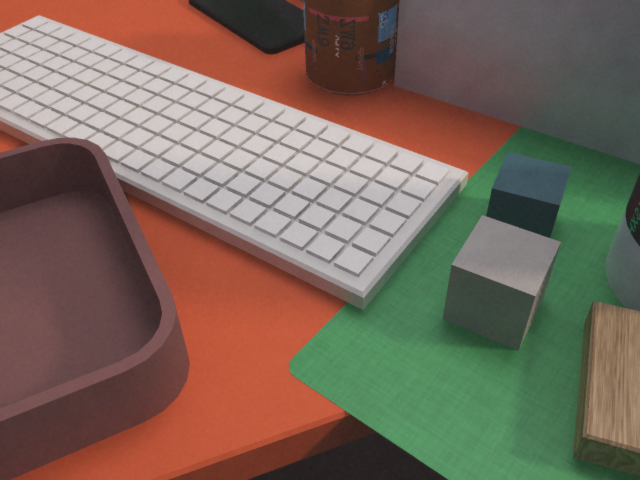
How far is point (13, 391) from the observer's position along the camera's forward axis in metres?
0.329

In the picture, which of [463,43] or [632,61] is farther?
[463,43]

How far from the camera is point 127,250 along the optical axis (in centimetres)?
40.0

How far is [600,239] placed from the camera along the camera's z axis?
0.401 m

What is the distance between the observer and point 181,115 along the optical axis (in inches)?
18.87

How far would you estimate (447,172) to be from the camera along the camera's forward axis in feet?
1.396

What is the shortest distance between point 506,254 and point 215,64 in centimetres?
33.6

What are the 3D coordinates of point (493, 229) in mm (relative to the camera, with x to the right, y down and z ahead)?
(91, -6, 348)

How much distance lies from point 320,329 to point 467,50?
24.6 cm

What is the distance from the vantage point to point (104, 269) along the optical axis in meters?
0.388

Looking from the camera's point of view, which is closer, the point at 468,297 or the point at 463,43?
the point at 468,297

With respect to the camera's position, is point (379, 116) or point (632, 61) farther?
point (379, 116)

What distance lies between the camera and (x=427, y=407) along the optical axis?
0.320 meters

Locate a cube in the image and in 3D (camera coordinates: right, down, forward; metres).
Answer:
(499,281), at (0.087, 0.020, 0.321)

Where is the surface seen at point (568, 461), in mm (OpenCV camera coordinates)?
(112, 100, 298)

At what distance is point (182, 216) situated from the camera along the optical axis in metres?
0.417

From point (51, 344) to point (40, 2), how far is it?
454mm

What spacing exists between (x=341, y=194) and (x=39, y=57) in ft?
1.004
